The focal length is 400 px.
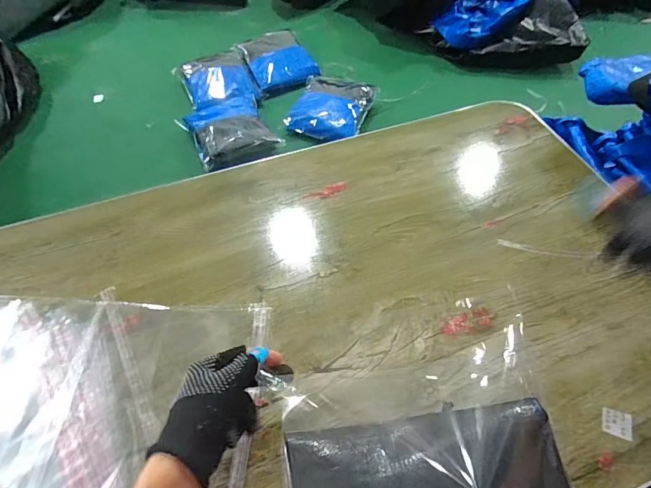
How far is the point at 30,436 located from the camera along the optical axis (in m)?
0.43

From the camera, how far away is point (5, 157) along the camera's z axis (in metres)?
1.43

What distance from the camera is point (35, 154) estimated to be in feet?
4.77

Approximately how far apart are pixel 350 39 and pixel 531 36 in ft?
2.46

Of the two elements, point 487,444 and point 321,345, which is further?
point 321,345

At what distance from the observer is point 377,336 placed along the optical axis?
0.48 meters

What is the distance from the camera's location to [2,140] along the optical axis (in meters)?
1.43

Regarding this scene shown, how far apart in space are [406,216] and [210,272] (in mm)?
288

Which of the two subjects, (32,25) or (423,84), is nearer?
(423,84)

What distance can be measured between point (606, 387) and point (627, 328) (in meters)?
0.08

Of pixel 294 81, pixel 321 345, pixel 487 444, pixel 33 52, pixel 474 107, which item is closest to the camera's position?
pixel 487 444

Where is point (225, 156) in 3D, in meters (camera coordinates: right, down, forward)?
(-0.303, -0.268, 1.246)

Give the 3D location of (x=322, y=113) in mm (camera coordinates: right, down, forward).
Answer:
(-8, -432, 1319)

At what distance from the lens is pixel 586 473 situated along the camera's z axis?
0.38 m

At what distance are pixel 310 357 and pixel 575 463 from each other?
297 millimetres

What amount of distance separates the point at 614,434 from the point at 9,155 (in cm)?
178.9

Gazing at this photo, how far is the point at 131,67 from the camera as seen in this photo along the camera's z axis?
1644 mm

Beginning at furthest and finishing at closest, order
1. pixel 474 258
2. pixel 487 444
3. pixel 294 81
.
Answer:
pixel 294 81 > pixel 474 258 > pixel 487 444

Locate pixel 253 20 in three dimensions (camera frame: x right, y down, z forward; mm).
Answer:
(-326, -1030, 1851)

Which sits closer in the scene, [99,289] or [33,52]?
[99,289]

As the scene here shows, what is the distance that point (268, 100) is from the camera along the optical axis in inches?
58.32

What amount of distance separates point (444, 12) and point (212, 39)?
38.39 inches

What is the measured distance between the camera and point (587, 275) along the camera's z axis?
50.2 centimetres
